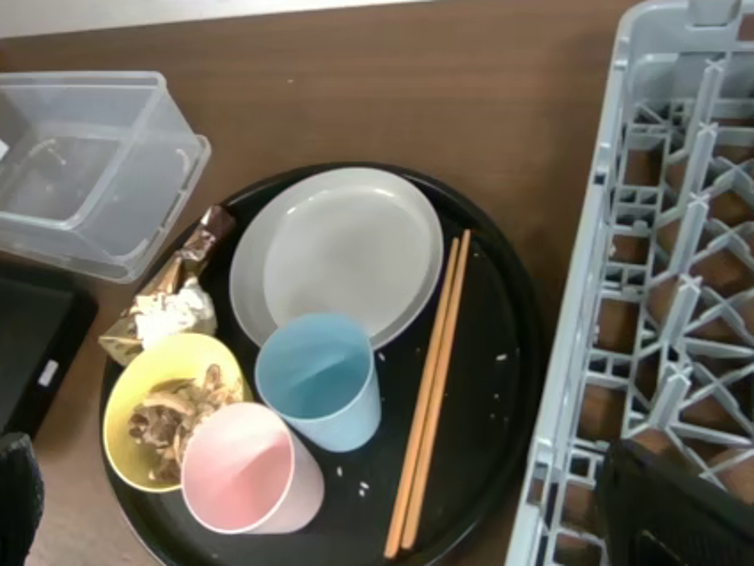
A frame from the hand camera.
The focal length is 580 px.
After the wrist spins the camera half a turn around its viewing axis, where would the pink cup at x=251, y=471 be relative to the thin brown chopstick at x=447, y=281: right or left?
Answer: right
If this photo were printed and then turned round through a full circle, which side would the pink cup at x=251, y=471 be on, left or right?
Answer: left
